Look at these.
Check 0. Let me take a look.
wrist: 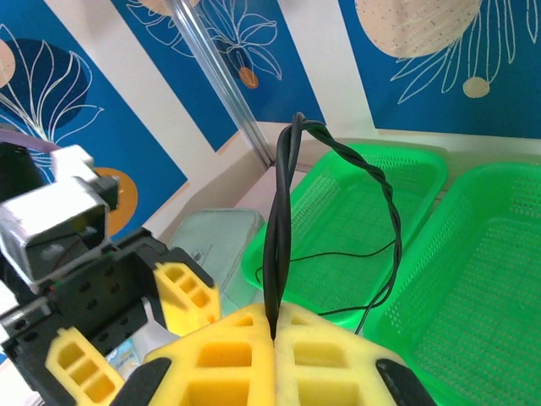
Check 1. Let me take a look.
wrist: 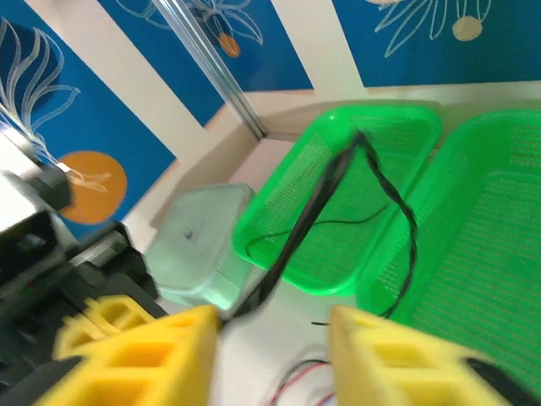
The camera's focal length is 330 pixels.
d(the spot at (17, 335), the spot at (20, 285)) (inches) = 1
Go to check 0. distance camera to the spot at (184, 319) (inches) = 8
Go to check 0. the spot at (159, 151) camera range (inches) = 32
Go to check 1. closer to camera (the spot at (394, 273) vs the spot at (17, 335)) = spot at (17, 335)
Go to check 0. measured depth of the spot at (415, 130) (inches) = 24
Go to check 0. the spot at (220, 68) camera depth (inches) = 33
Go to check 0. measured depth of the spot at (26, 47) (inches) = 24
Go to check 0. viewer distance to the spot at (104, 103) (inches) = 28
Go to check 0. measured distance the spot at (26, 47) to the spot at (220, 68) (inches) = 16
